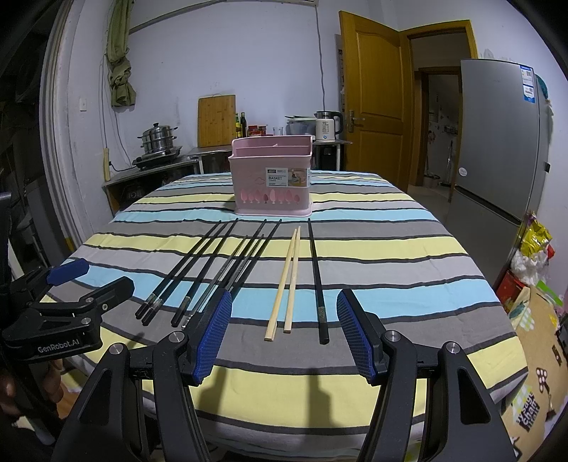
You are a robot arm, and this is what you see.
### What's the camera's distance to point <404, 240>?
11.6 inches

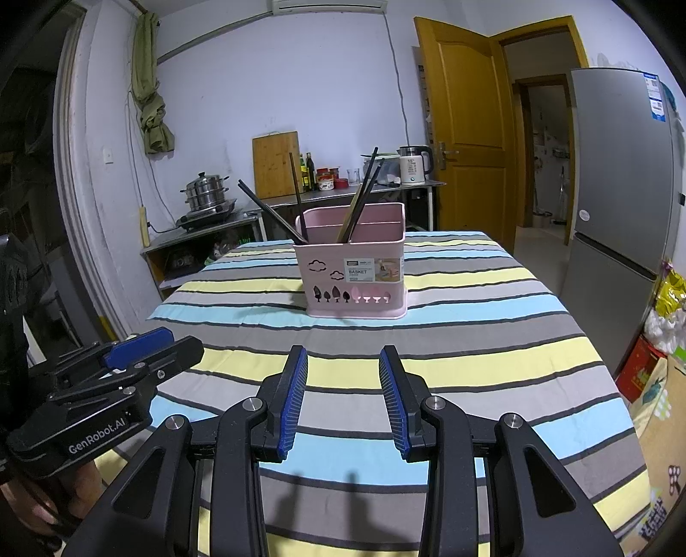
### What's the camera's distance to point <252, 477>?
2.0 inches

